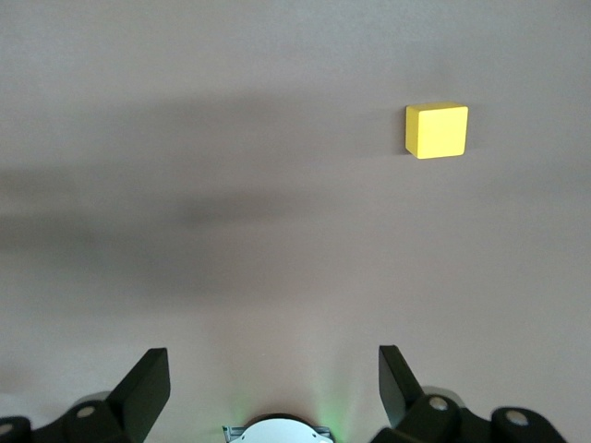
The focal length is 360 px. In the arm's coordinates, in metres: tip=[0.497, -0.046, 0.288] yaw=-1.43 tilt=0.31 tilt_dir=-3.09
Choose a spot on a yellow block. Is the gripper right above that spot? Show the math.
Yellow block: pixel (436, 125)
Going straight down, the gripper lands at: (292, 172)
Error right in the picture: about 0.149 m
Error up in the picture: about 0.064 m
Picture right, in the arm's axes = (cos(yaw), sin(yaw)) = (cos(-1.43), sin(-1.43)) = (0.140, -0.990)
Picture up, in the arm's axes = (-sin(yaw), cos(yaw)) = (0.990, 0.140)
Move = error right * picture right + error up * picture up = 0.149 * (0.140, -0.990) + 0.064 * (0.990, 0.140) = (0.084, -0.139) m
New position = tip + move = (0.497, -0.046) + (0.084, -0.139) = (0.581, -0.185) m
Distance to move = sqrt(0.084^2 + (-0.139)^2) = 0.162 m
Lined up (within 0.02 m)? 0.162 >= 0.02, so no
